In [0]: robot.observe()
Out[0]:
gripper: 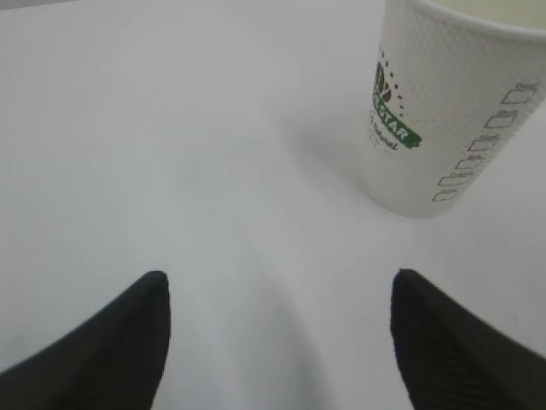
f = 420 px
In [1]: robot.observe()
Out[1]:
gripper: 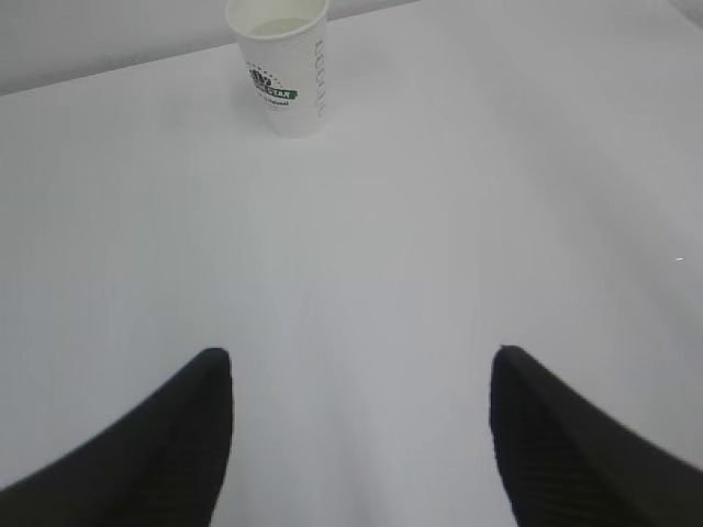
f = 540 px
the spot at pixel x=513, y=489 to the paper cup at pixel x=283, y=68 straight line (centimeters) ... 41.3
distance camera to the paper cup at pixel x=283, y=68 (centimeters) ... 45.5
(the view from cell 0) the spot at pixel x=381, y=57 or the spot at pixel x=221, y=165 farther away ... spot at pixel x=221, y=165
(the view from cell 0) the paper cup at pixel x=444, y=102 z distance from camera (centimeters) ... 17.0
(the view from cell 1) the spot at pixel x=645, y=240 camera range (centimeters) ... 41.7
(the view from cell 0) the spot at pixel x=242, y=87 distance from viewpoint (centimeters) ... 30.7
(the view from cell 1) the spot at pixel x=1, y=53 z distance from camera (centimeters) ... 58.7
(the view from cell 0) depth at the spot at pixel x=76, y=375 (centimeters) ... 6.9
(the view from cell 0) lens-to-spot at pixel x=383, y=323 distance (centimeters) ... 19.4
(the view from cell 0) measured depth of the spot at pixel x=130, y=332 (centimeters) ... 9.0
